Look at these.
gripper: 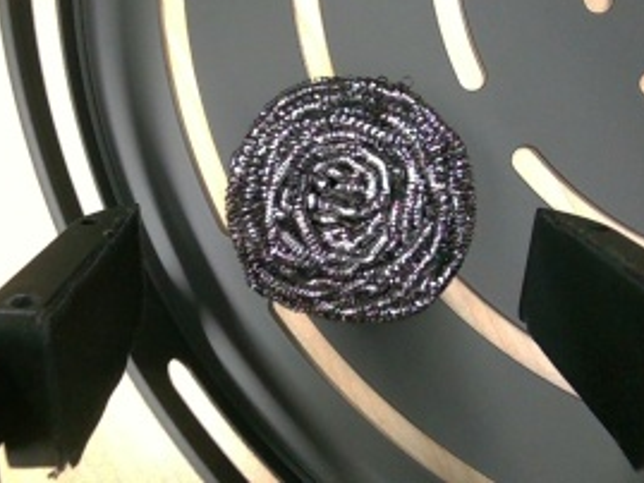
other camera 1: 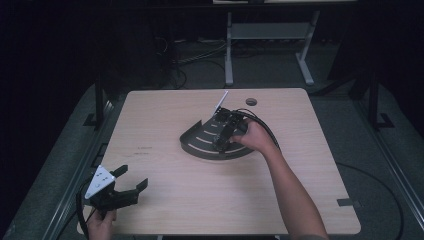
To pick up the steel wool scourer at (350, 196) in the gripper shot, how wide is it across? About 56 mm.
